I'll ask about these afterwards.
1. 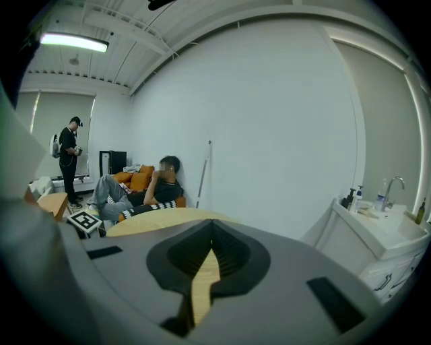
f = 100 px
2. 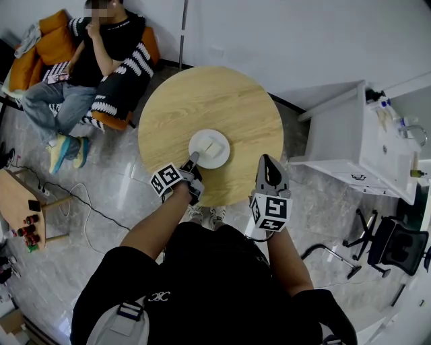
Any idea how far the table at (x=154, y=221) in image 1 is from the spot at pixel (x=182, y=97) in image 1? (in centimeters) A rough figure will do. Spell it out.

one hundred twenty-four centimetres

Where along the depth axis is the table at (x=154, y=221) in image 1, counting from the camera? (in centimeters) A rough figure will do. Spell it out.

thirty-eight centimetres

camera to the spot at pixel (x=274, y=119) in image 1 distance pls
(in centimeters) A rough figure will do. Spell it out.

fifty-eight centimetres

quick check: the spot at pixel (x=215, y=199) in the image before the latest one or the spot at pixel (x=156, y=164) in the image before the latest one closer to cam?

the spot at pixel (x=215, y=199) in the image before the latest one

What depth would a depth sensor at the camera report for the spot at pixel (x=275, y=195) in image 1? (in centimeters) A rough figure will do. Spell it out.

sixty-three centimetres

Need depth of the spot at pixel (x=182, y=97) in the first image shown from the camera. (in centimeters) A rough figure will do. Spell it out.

ninety-nine centimetres

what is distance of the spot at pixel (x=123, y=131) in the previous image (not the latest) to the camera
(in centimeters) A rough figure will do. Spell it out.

one hundred eighty-nine centimetres

